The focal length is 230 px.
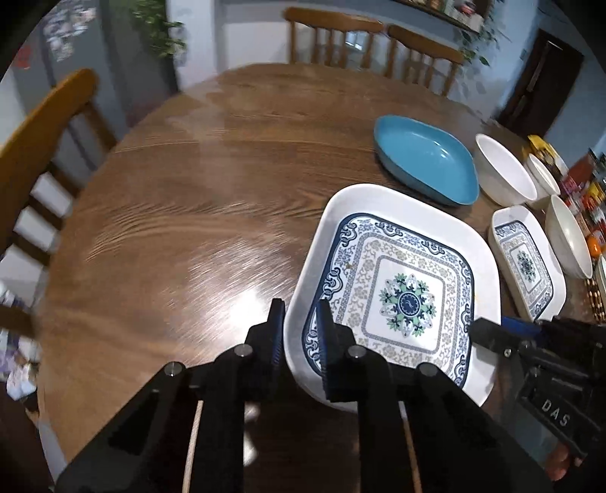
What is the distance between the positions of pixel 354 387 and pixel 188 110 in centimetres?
36.0

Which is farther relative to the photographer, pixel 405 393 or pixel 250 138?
pixel 250 138

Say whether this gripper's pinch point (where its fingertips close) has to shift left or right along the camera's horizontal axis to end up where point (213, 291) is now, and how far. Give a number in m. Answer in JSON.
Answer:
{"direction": "left", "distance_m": 0.060}

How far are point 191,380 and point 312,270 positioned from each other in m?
0.096

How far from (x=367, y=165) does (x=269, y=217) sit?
11.7cm

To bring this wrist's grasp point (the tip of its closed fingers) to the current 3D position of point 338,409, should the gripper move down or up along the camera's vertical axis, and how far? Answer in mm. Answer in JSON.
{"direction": "down", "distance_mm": 55}

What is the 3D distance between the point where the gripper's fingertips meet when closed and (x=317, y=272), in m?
0.027

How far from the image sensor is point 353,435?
0.346ft

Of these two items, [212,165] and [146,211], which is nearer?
[146,211]

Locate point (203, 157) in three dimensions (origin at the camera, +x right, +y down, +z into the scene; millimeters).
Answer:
(-103, -93, 208)

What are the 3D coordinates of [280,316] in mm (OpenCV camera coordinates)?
(-11, 31, 101)

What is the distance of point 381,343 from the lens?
4.96 inches

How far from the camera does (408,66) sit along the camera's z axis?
76.9 cm

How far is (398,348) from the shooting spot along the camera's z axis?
12.4 centimetres

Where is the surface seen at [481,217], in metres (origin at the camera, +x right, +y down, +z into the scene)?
(0.203, -0.035, 0.207)

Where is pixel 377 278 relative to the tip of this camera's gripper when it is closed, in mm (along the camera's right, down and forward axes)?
(48, -15, 16)

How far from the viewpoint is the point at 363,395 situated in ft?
0.193

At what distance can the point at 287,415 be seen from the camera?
0.364 feet

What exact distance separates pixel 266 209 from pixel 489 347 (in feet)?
0.648

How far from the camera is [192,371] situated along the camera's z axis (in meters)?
0.068

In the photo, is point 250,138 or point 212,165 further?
point 250,138

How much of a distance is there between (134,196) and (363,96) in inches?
14.00

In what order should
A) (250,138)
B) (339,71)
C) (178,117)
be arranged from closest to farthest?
(250,138) → (178,117) → (339,71)

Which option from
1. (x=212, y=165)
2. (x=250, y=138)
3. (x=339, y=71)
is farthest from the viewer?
(x=339, y=71)

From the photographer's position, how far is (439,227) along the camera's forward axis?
0.165 metres

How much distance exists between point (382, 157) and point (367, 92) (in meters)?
0.217

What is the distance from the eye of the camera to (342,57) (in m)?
0.755
